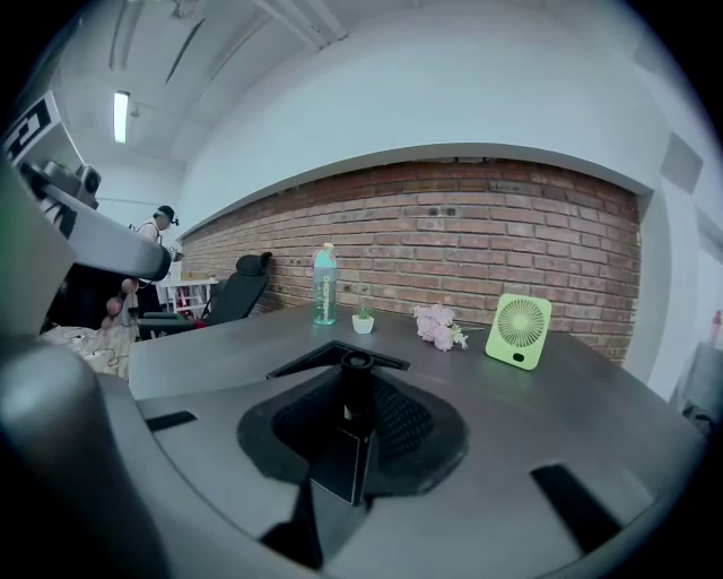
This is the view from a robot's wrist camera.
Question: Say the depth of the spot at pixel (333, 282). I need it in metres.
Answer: 0.562 metres.

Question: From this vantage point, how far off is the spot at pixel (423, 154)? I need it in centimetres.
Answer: It's 56.7 centimetres away.

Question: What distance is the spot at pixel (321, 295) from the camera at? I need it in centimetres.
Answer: I'd say 55.6 centimetres.

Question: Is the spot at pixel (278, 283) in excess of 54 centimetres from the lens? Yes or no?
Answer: yes

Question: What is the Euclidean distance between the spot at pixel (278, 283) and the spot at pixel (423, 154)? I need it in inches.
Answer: approx 42.7 inches

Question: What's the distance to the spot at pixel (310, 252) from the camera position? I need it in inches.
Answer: Depth: 37.1 inches.

